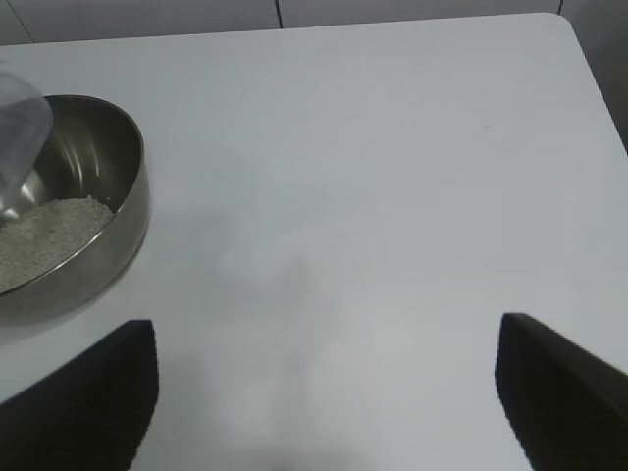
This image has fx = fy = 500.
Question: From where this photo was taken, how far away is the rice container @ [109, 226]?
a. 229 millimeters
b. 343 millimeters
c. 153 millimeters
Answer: b

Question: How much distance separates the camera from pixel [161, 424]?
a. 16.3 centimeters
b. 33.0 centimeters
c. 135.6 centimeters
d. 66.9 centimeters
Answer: b

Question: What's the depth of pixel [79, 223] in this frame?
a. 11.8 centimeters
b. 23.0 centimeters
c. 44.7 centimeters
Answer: c

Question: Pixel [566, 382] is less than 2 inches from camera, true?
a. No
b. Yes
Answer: a

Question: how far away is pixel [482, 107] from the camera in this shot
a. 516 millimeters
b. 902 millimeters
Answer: a

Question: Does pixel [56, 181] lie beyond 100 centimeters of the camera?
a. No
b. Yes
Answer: a

